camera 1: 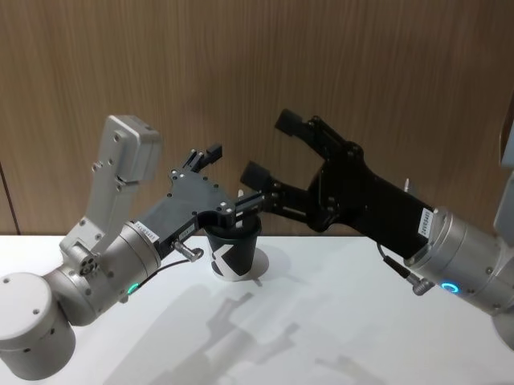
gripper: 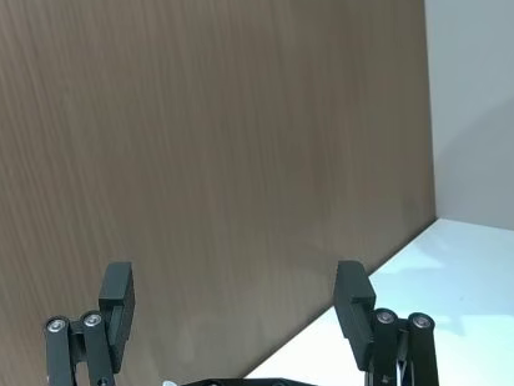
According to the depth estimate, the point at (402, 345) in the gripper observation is 16.1 cm from the camera.
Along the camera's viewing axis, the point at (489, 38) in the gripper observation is 66.1 cm out.
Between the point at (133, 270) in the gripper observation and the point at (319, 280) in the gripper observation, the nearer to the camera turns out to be the point at (133, 270) in the gripper observation.
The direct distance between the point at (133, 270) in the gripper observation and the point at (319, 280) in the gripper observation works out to 27.1 cm.
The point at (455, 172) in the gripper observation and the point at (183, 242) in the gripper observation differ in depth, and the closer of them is the point at (183, 242) in the gripper observation.
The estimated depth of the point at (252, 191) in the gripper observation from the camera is 50.2 cm.
